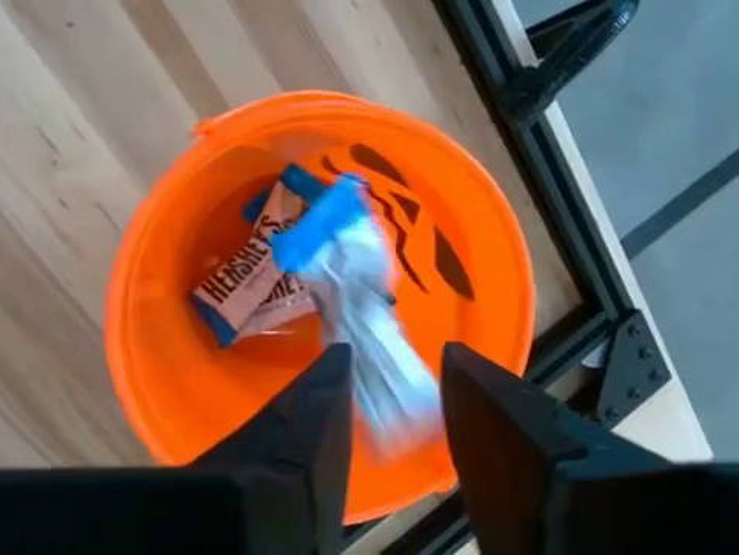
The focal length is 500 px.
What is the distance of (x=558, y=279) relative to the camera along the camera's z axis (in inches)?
13.22

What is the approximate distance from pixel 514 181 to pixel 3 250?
11.04 inches

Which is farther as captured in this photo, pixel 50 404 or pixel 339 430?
pixel 50 404

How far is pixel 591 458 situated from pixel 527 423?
1.0cm

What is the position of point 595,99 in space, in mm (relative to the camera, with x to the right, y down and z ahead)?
(590, -466, 1316)

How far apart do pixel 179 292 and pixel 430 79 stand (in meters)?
0.179

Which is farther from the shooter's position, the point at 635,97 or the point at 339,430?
the point at 635,97

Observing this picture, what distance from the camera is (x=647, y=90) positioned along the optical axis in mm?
1366

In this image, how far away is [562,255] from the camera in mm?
332

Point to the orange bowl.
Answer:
(162,309)

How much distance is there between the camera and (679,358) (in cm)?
159.4

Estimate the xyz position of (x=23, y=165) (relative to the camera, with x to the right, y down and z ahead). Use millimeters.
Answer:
(-163, -52, 228)

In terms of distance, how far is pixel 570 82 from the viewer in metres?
0.266

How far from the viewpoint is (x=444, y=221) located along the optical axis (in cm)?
21.7

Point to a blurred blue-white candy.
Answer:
(354, 301)

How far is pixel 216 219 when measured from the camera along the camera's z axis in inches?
9.66

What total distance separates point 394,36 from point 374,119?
13.8 cm

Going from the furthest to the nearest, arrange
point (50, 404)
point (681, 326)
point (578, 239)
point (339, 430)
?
point (681, 326)
point (578, 239)
point (50, 404)
point (339, 430)

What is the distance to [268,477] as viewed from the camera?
4.2 cm
